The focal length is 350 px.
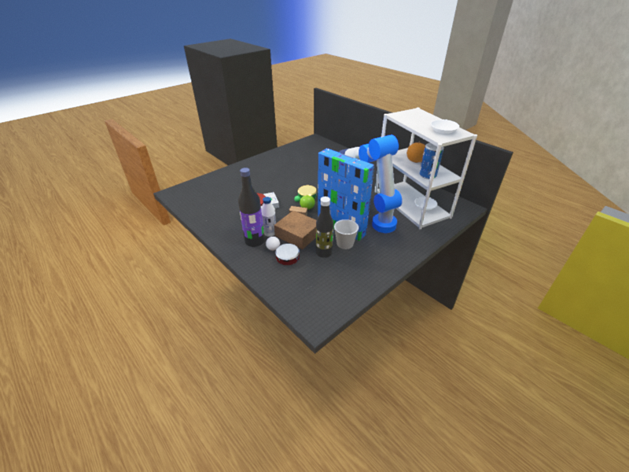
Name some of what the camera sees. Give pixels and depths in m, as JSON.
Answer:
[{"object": "box", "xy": [296, 229], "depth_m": 1.302}, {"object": "bottle", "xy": [324, 230], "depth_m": 1.183}, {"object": "bowl", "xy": [444, 126], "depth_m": 1.271}]

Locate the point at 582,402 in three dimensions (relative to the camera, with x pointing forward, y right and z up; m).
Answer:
(1.524, 1.167, -0.725)

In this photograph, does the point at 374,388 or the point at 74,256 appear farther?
the point at 74,256

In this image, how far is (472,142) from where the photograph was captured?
124.0cm

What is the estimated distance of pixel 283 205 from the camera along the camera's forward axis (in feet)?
4.994

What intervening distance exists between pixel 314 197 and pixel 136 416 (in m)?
1.203

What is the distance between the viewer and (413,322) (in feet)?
6.075

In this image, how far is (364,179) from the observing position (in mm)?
1170

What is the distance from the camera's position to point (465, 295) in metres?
2.000

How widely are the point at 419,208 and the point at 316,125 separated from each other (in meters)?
0.931

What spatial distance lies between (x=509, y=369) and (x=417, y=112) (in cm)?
125.7

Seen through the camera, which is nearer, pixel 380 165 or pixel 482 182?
pixel 380 165

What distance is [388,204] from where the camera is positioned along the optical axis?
129.2 centimetres

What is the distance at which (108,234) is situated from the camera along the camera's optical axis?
2.438 metres

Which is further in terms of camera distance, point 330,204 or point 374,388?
point 374,388

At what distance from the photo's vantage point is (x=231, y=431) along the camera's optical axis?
4.702 feet

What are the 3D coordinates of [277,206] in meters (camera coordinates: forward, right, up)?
(1.506, -0.157, 0.127)

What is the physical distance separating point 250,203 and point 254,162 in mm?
707
